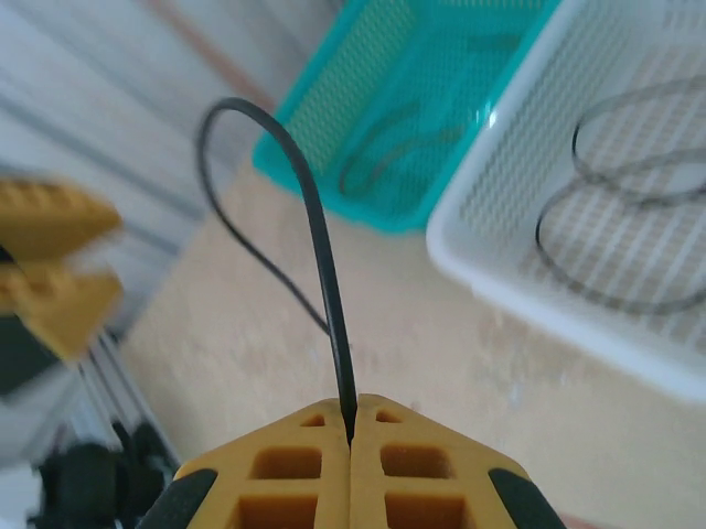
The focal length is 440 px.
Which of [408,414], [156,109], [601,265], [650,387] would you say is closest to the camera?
[408,414]

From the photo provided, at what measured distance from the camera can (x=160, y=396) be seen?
60.9cm

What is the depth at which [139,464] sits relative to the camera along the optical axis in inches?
20.17

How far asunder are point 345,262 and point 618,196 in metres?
0.287

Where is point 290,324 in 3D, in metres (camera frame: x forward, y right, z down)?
(0.532, -0.073, 0.077)

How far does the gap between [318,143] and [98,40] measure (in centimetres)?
32.4

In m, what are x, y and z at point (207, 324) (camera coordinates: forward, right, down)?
(0.610, -0.200, 0.088)

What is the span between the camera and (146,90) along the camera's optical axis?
63.3 cm

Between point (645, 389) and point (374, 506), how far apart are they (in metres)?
0.357

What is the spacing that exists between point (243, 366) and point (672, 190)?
1.594 ft

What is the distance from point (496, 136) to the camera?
14.19 inches

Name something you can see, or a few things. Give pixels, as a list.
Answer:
- black cable (321, 256)

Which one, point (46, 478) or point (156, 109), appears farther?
point (156, 109)

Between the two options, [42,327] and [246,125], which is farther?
[246,125]

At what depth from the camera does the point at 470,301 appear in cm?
42.5

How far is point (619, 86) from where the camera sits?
0.415 metres

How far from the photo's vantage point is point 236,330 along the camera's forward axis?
576mm

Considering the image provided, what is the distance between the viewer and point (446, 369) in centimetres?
41.3
